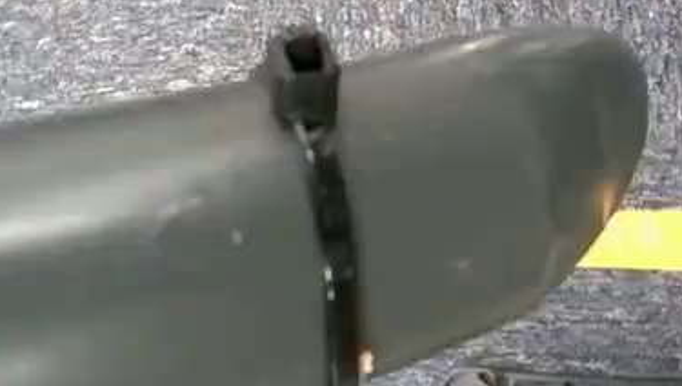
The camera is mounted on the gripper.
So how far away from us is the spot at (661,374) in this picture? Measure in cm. 57.4 centimetres
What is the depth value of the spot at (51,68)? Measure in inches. 37.1 inches
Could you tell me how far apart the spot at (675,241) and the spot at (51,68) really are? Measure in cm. 72.8 centimetres
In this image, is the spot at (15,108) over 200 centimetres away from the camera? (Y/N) N
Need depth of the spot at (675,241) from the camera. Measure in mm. 570 millimetres
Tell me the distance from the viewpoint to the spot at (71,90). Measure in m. 0.922 metres
